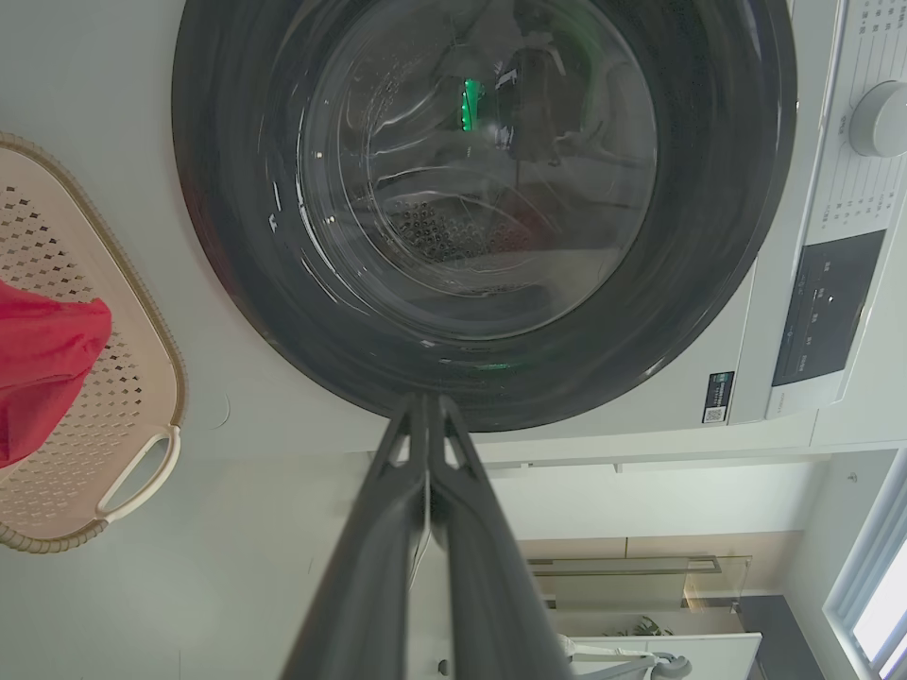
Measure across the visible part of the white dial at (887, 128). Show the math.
Actual span ≈ 5.2 cm
Endpoints: (882, 157), (896, 80)
Apparent span = √((896 - 882)² + (157 - 80)²) = 78 px
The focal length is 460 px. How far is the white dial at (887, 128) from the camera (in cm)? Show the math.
Depth = focal length × actual span / apparent span = 460 × 5.2 / 78 = 30.7 cm
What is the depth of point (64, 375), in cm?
29.2
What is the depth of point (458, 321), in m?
0.44
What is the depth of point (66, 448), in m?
0.39
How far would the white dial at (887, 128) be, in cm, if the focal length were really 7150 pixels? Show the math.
Depth = focal length × actual span / apparent span = 7150 × 5.2 / 78 = 476.7 cm
